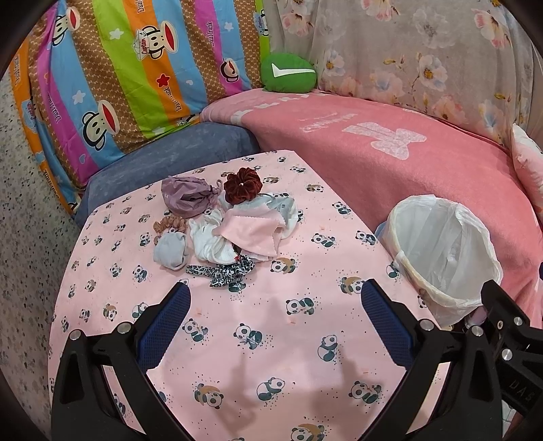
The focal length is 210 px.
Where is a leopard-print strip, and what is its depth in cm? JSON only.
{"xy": [221, 271], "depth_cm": 26.1}
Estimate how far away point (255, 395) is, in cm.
16.5
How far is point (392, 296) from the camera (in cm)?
23.3
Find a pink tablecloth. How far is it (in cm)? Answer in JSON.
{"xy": [265, 339], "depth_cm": 21.5}
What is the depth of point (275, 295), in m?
0.26
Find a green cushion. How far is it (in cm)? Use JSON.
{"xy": [288, 73], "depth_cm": 102.0}
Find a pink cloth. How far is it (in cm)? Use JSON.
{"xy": [251, 231], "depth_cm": 27.5}
